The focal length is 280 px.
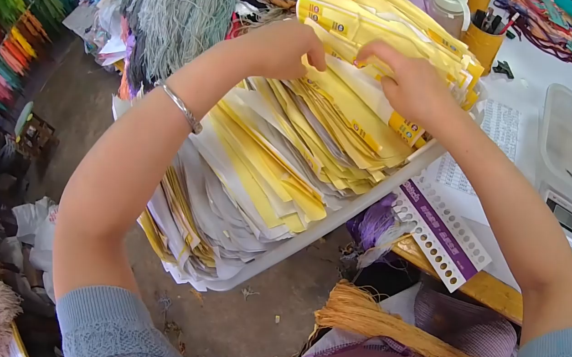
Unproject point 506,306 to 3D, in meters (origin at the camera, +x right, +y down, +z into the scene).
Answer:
(0.331, 0.204, 0.303)

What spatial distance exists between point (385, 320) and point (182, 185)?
0.429 m

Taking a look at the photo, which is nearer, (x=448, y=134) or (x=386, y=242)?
(x=448, y=134)

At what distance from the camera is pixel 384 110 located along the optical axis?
0.374 meters

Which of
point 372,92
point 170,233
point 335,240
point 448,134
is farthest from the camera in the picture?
point 335,240

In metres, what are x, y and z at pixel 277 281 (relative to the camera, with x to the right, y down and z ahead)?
(-0.042, 0.396, 1.049)

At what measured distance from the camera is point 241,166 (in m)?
0.353

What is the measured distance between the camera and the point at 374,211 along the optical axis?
0.413 meters

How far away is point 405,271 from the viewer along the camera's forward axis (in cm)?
56.1

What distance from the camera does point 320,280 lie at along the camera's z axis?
39.37 inches

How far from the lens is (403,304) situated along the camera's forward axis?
1.723 feet

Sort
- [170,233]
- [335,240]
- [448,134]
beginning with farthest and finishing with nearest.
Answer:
1. [335,240]
2. [170,233]
3. [448,134]

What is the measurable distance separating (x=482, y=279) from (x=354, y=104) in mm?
335

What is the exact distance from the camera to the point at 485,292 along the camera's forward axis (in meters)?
0.325

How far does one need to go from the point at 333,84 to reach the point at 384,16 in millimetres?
129

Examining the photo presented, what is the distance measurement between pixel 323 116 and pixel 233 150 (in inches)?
4.78

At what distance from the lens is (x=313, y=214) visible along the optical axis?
318mm

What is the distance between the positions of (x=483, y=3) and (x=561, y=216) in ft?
1.535

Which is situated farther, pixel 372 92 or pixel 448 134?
pixel 372 92

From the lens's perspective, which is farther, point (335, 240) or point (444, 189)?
point (335, 240)

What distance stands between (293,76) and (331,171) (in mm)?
124

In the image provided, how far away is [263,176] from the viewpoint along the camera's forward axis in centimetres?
33.9

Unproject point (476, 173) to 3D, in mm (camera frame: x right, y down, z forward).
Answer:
(195, -5, 243)
